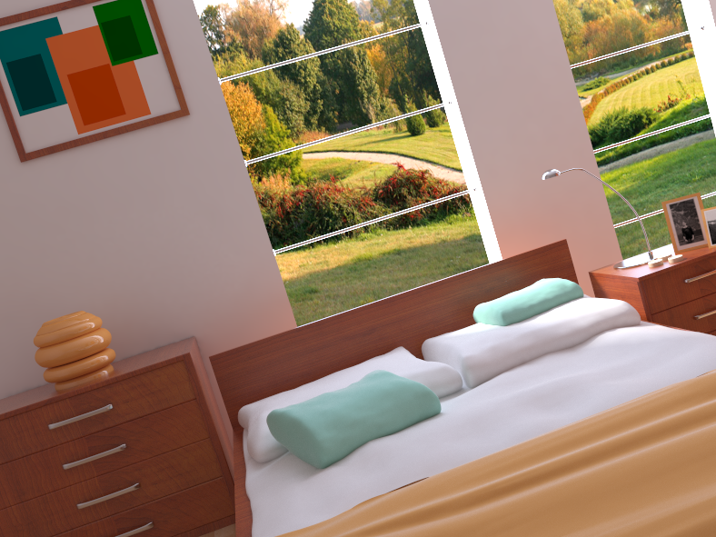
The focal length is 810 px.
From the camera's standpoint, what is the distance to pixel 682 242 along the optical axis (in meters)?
2.86

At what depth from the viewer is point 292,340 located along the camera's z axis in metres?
2.96

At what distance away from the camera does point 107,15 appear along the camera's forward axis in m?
3.04

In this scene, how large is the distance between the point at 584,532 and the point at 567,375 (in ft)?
3.04

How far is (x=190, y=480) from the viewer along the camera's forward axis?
9.09ft

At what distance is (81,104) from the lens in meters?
3.04

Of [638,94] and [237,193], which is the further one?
[638,94]

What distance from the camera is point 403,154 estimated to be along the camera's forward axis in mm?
5356

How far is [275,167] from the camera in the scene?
5230mm

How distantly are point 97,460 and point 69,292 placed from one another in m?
0.69

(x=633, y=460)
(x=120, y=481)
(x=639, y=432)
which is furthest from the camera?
(x=120, y=481)

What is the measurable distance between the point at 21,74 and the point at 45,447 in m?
1.36

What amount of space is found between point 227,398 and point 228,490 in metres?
0.33

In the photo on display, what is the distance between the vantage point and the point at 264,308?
3.19 m

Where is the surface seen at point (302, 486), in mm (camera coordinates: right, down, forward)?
(-139, 543, 2005)

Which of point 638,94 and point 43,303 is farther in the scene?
point 638,94

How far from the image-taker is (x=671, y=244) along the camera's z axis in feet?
10.1

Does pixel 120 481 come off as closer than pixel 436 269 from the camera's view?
Yes

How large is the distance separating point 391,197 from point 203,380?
2.74 meters

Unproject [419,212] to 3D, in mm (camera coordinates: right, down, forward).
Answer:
(411, -377, 5393)

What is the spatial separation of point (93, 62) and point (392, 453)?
1924 mm

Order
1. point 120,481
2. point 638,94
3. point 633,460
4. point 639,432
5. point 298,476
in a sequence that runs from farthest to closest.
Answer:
point 638,94 > point 120,481 > point 298,476 > point 639,432 > point 633,460

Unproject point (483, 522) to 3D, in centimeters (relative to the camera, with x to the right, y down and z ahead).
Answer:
(23, 46, 146)
